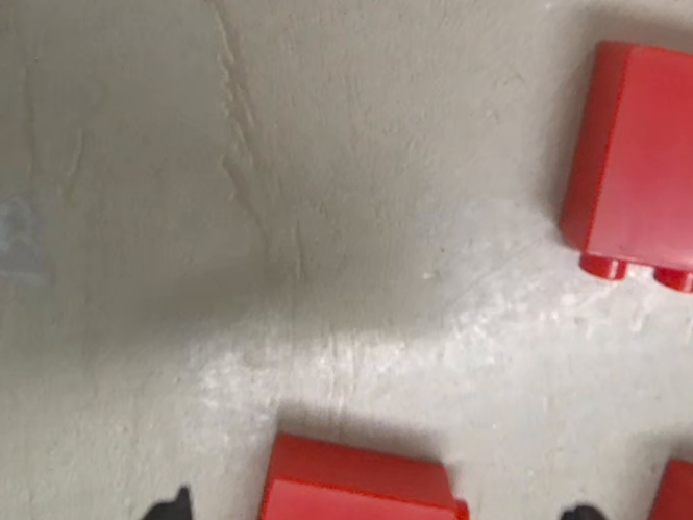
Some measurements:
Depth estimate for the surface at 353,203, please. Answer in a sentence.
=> Along the camera's viewing axis, the surface at 353,203 is 145 millimeters out.
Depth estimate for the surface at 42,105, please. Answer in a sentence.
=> Along the camera's viewing axis, the surface at 42,105 is 138 millimeters out.
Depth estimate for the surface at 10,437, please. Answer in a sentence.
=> Along the camera's viewing axis, the surface at 10,437 is 159 millimeters out.
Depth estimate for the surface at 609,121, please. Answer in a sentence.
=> Along the camera's viewing axis, the surface at 609,121 is 128 millimeters out.
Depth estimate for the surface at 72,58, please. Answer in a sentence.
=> Along the camera's viewing axis, the surface at 72,58 is 135 millimeters out.
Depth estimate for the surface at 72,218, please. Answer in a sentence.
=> Along the camera's viewing axis, the surface at 72,218 is 145 millimeters out.
